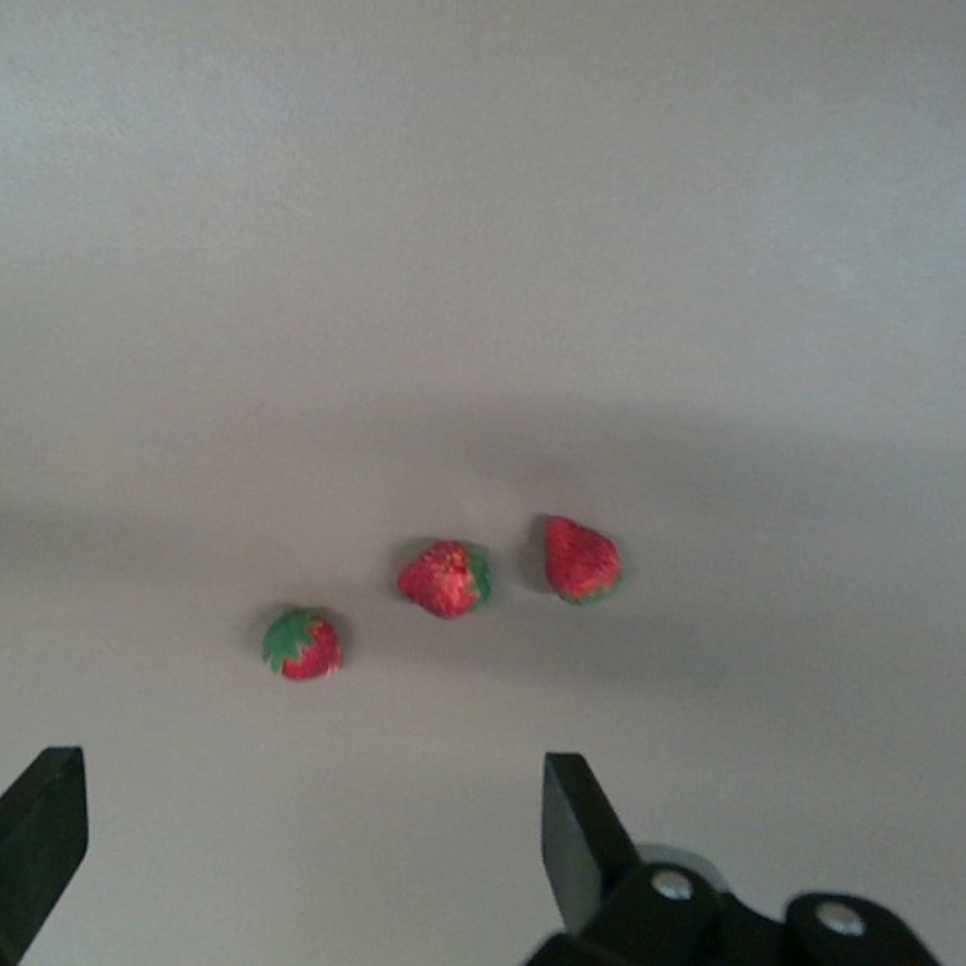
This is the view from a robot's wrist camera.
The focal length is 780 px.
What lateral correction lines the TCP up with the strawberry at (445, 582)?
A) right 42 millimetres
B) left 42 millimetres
A
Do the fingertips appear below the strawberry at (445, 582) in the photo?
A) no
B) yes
B
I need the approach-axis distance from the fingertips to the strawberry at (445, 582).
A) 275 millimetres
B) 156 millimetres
B
